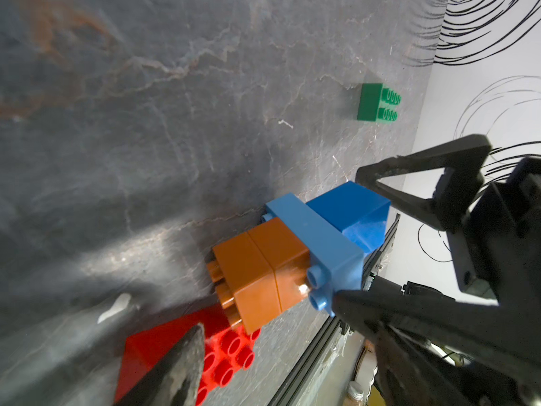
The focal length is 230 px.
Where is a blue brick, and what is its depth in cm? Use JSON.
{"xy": [352, 207], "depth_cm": 12.9}
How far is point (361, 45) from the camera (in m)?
0.195
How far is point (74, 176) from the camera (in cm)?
6.6
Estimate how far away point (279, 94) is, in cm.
12.7
